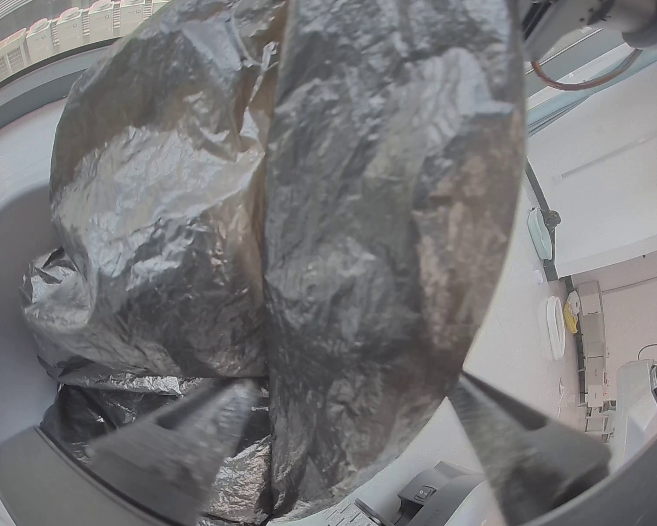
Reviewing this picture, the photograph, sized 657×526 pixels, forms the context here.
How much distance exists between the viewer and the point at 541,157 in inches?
68.31

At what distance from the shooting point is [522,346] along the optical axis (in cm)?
85.0

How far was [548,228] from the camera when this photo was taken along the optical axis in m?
1.479

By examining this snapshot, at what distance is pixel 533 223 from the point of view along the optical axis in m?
1.340

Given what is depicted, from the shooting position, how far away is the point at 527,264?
1.129 m

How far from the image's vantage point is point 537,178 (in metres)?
1.895

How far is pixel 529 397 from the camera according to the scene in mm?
815

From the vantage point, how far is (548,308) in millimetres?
1193
